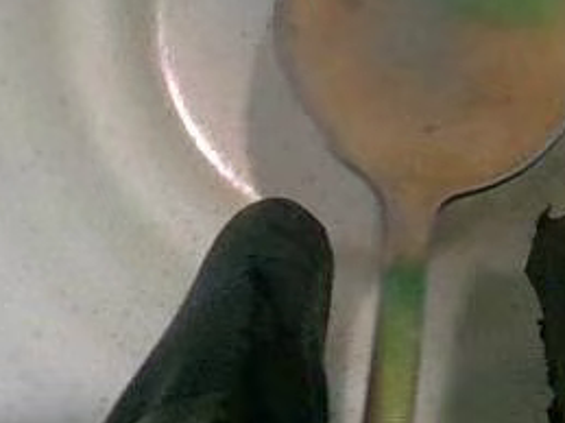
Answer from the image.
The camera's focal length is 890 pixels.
**How far is pixel x=53, y=66 from the spoon at pixel x=435, y=11, in cm?**
5.1 cm.

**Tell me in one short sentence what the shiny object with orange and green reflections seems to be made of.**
It seems to be made of metal.

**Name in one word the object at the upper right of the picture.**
Spoon

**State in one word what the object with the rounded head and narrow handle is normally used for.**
Eating

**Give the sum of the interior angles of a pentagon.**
540 degrees

